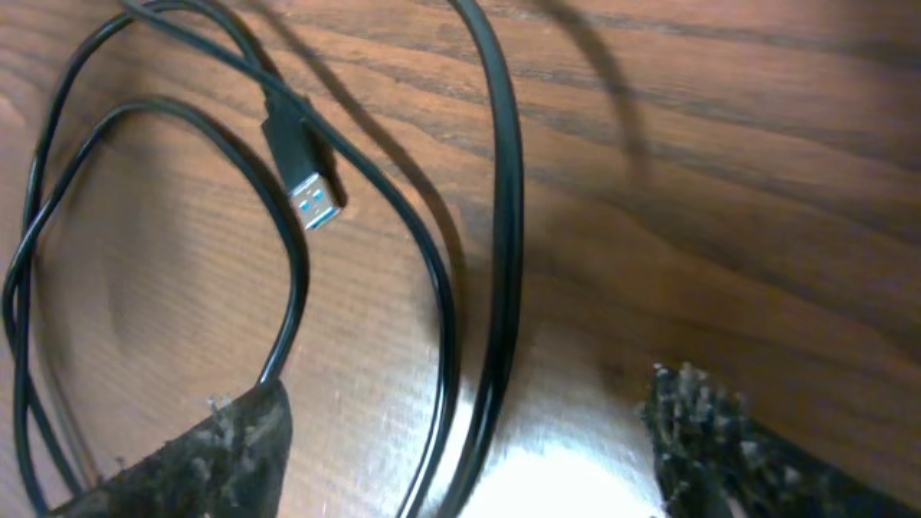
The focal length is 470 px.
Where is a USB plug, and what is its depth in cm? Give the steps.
Pixel: (292, 141)
Edge pixels: (277, 169), (320, 152)
Size in the image = sqrt((320 - 277)**2 + (169 - 152)**2) = 46 px
True size ~ 1.5 cm
Distance from the camera = focal length * true size / size in the image = 470 * 1.5 / 46 = 15.3 cm
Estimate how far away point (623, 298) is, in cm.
11.0
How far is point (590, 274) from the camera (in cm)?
11.4
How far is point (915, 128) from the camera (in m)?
0.089
